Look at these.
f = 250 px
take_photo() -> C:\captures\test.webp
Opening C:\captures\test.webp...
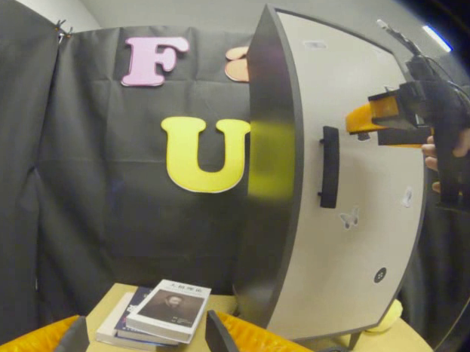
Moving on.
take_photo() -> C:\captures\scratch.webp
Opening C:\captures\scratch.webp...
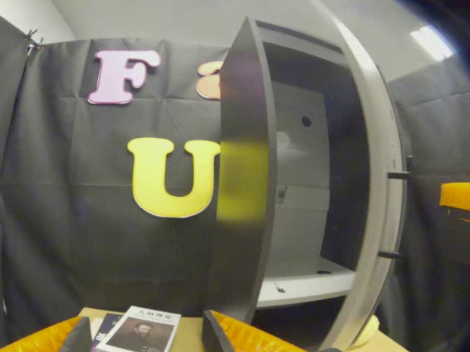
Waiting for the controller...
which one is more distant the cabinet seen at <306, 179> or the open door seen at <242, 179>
cabinet
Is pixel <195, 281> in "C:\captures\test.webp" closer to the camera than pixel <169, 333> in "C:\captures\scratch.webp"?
No
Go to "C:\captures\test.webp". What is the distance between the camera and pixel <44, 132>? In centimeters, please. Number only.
73.3
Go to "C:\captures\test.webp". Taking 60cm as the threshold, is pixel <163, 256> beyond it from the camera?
Yes
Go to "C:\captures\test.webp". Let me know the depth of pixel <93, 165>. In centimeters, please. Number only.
78.3
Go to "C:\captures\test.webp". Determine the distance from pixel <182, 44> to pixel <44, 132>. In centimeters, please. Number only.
77.4
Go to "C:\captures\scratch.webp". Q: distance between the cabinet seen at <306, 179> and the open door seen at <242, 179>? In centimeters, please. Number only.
32.5
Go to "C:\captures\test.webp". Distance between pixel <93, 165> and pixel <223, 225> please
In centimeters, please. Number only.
54.8
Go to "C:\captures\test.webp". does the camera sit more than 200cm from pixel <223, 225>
No
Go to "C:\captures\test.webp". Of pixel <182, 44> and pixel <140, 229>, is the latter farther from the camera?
No
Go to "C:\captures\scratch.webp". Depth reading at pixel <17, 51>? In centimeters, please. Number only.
60.3
